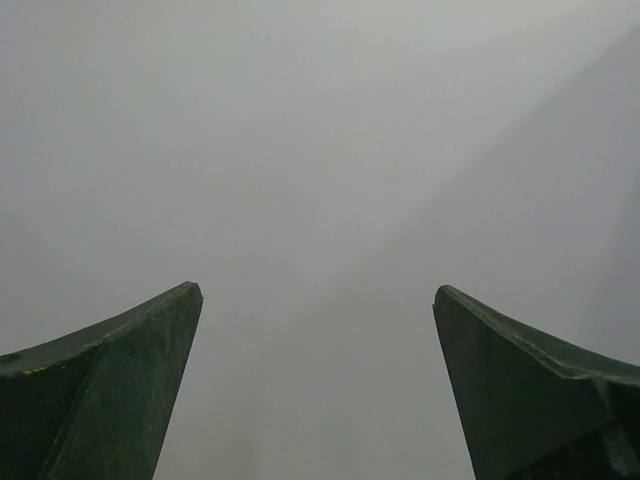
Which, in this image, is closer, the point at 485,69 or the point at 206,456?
the point at 206,456

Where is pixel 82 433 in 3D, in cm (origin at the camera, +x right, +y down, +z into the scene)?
(-4.9, 3.8, 7.8)

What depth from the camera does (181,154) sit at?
0.391 metres

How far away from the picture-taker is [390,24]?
18.23 inches

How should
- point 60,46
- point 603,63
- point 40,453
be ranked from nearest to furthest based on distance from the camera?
point 40,453, point 60,46, point 603,63

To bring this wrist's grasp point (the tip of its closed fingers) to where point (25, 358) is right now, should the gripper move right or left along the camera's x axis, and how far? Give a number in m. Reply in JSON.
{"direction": "left", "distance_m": 0.057}

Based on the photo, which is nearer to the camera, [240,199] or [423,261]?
[240,199]

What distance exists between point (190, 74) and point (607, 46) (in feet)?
1.893

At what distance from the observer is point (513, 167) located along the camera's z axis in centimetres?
50.3

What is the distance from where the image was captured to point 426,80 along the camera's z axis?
0.474 m

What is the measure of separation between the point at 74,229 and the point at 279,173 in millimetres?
204

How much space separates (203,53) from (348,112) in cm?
16.7

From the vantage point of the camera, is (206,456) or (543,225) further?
(543,225)

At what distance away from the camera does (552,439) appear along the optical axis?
0.075 meters

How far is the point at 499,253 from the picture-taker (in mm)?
495

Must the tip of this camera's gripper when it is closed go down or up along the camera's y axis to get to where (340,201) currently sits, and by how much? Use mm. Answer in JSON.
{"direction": "up", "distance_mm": 68}

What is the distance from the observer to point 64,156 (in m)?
0.363

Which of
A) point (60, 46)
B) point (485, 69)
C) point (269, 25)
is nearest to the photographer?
point (60, 46)

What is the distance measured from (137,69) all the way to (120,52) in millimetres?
22

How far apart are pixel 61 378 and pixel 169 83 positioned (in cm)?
38.8

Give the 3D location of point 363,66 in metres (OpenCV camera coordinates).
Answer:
(0.048, -0.209, 0.452)

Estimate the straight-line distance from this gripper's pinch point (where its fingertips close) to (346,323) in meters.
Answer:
0.293

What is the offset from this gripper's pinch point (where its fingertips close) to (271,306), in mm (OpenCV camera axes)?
(-50, 45, 259)

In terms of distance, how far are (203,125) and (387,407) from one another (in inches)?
14.69

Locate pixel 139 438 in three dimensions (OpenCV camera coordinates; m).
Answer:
(-0.049, 0.051, 0.102)

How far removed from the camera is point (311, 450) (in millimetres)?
424

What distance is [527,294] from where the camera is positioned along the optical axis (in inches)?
19.98
